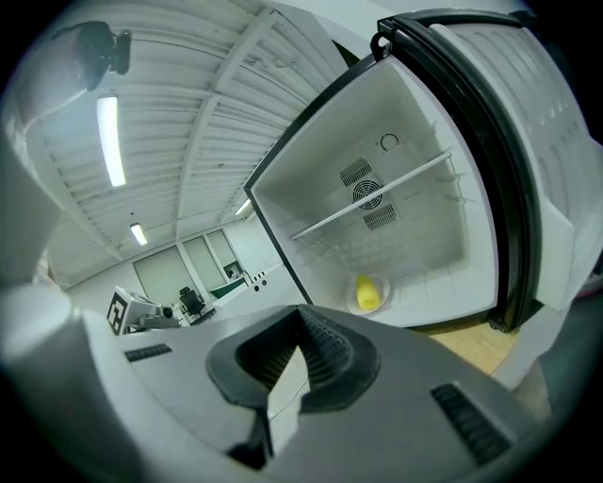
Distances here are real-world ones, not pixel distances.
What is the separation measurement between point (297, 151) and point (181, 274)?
18.198 ft

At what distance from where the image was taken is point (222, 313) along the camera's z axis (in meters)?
2.16

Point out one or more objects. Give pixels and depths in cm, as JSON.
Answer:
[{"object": "corn", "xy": [368, 294], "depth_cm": 29.7}]

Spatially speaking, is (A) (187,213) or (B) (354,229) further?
(A) (187,213)

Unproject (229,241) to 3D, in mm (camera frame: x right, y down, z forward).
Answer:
(-2897, 76, 5489)

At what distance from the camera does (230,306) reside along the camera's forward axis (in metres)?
2.19

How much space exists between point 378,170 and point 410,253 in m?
0.25

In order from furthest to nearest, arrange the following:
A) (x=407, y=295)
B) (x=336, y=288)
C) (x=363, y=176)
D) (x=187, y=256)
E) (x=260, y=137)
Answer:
(x=187, y=256) → (x=260, y=137) → (x=336, y=288) → (x=363, y=176) → (x=407, y=295)

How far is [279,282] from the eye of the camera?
9.729ft

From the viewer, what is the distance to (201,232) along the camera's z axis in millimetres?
4890

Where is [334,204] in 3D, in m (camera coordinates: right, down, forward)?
(0.108, -0.112, 0.441)

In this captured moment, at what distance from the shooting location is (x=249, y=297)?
7.930 feet

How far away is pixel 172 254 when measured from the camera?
3875 millimetres

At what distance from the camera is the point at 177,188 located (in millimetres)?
2265

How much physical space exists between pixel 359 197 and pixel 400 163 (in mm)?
143

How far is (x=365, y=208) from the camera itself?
38.6 centimetres

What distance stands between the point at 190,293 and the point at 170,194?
3.19 m

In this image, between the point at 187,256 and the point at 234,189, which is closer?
the point at 234,189
